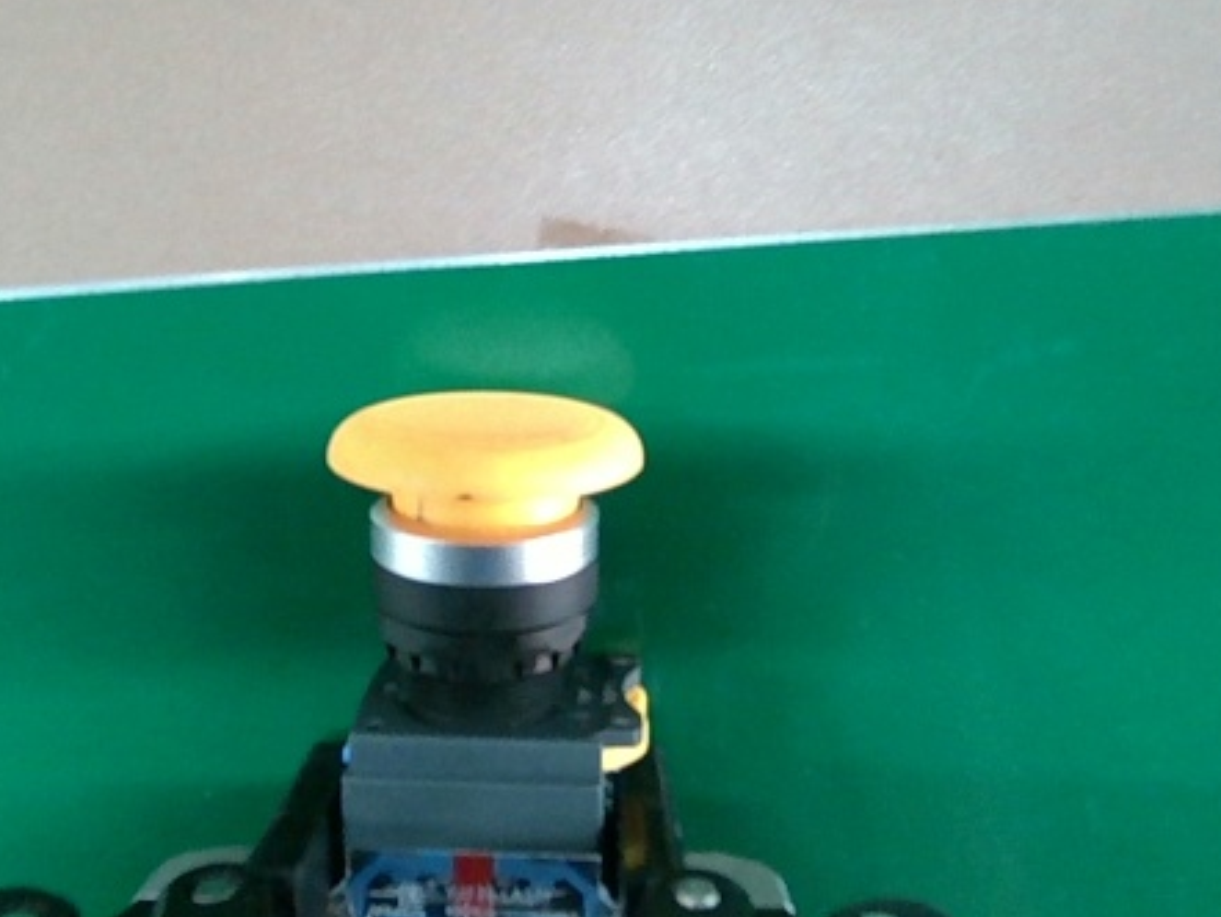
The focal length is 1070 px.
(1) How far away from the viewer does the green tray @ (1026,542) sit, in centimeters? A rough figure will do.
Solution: About 15 centimeters.
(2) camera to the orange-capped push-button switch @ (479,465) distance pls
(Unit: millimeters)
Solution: It's about 129 millimeters away.
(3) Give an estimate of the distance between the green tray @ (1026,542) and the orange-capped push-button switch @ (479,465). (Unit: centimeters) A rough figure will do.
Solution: I get 8 centimeters.
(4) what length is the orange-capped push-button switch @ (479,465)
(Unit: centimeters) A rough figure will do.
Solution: Around 4 centimeters, longest side.
